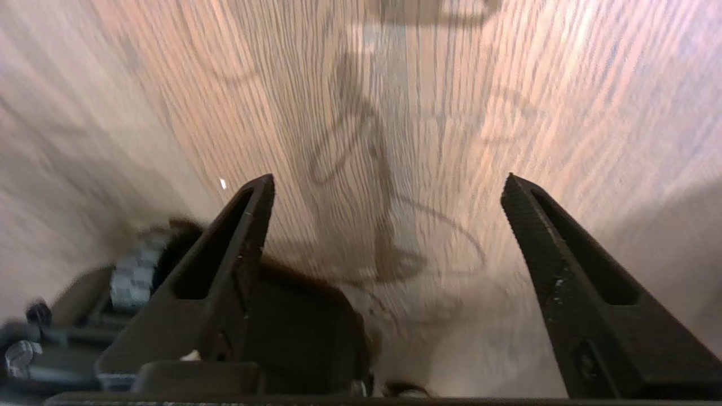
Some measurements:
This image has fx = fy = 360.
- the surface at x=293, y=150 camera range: 374 millimeters
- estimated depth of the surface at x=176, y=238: 454 millimeters
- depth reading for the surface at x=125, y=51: 315 millimeters
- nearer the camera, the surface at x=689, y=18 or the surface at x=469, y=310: the surface at x=689, y=18
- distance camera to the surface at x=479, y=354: 711 millimeters
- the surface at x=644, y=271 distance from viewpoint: 448 millimeters
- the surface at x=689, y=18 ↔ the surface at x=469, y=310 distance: 459 millimeters
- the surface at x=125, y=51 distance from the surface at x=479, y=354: 742 millimeters
